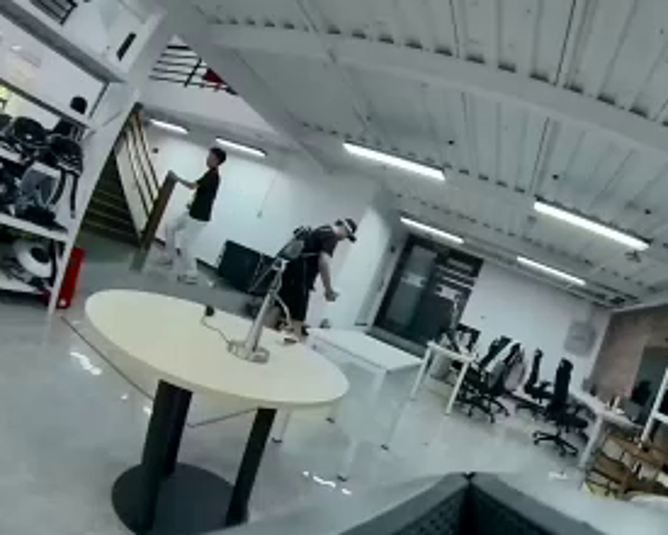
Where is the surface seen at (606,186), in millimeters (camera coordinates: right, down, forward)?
(2505, -855, 2779)

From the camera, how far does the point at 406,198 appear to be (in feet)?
18.071

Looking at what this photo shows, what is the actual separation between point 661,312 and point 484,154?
3.565 meters

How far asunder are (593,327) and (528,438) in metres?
1.936

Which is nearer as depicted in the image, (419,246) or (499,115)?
(499,115)

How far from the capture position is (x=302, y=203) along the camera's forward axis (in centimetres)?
572.0

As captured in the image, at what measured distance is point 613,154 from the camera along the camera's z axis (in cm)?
232.7

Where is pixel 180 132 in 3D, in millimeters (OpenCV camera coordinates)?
(-2843, -2402, 6735)

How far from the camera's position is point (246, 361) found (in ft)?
4.254

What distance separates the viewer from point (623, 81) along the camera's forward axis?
1655 mm

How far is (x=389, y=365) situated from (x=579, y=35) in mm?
2272

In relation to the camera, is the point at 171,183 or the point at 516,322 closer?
the point at 516,322

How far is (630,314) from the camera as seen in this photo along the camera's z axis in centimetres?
442.2

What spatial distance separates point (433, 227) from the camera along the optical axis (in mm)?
5223

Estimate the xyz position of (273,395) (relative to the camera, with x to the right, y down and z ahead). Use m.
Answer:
(-0.185, 0.360, 1.054)

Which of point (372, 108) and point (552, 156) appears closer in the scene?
point (552, 156)

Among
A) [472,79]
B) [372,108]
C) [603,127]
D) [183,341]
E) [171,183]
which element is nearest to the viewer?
[183,341]

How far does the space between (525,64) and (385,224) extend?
11.503 ft

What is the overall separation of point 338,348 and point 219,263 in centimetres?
451.5

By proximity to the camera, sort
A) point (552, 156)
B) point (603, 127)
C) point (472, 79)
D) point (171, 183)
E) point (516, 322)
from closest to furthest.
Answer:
point (603, 127), point (472, 79), point (552, 156), point (516, 322), point (171, 183)

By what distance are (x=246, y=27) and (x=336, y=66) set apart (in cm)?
94.7

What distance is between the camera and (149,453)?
3.906 feet

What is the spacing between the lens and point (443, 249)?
560.0 cm
